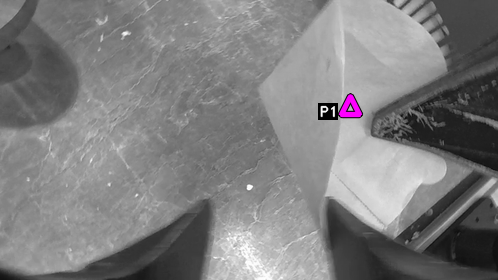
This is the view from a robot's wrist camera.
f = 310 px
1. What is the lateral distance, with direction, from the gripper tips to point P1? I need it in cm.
4 to the right
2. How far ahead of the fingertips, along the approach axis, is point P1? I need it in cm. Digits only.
4
